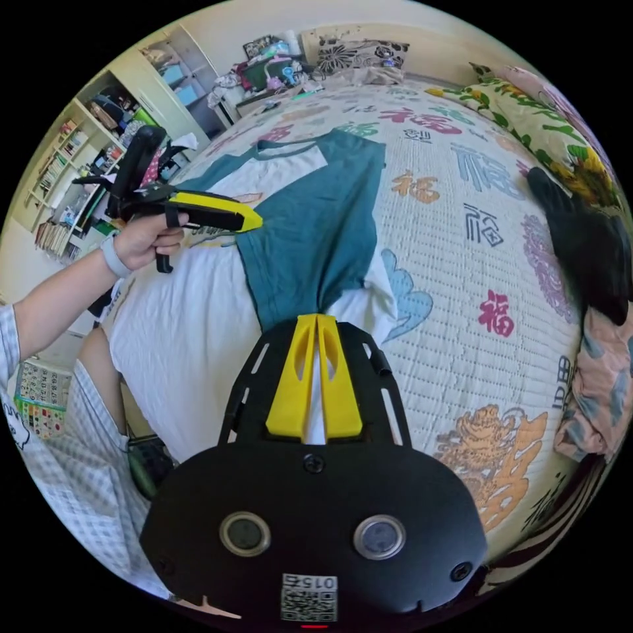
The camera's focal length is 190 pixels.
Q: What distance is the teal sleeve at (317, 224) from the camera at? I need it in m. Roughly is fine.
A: From the lens, the teal sleeve at (317, 224) is about 0.21 metres away.
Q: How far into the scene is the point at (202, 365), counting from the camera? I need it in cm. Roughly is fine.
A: The point at (202, 365) is at a depth of 20 centimetres.
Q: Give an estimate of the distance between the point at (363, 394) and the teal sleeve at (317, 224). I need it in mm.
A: The direct distance between the point at (363, 394) and the teal sleeve at (317, 224) works out to 199 millimetres.
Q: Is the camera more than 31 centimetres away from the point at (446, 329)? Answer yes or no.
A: No.
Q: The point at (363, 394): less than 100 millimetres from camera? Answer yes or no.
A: Yes.
